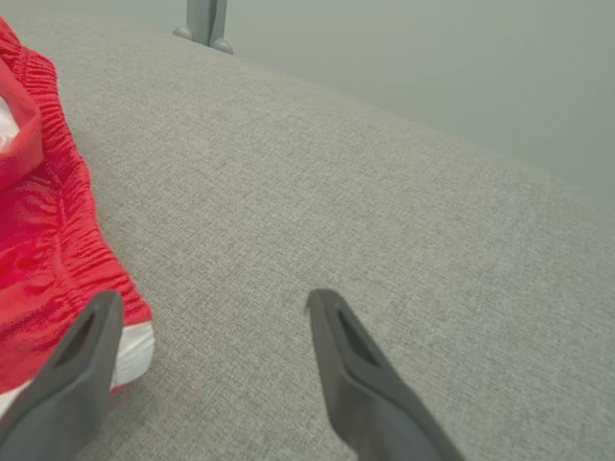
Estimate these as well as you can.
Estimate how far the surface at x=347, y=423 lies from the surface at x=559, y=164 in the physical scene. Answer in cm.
approximately 58.2 cm

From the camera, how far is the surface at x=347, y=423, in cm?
approximately 8.3 cm

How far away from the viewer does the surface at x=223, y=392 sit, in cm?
approximately 14.7 cm

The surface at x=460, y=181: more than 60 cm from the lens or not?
no

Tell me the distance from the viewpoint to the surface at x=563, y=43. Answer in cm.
approximately 53.7 cm

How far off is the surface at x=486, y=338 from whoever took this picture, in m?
approximately 0.193 m

